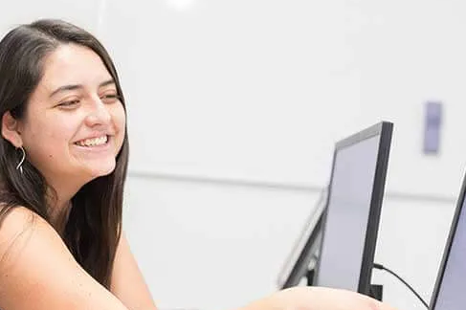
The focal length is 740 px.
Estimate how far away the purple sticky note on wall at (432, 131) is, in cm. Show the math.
Endpoints: (434, 101), (430, 155)
Actual size ≈ 19.5 cm
Size in pixels = √((434 − 430)² + (155 − 101)²) = 54 px
Depth = focal length × actual size / size in pixels = 740 × 19.5 / 54 = 267.2 cm
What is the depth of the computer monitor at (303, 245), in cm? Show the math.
Endpoints: (328, 190), (278, 288)
Actual size ≈ 29.4 cm
Size in pixels = √((328 − 278)² + (288 − 190)²) = 110 px
Depth = focal length × actual size / size in pixels = 740 × 29.4 / 110 = 197.8 cm
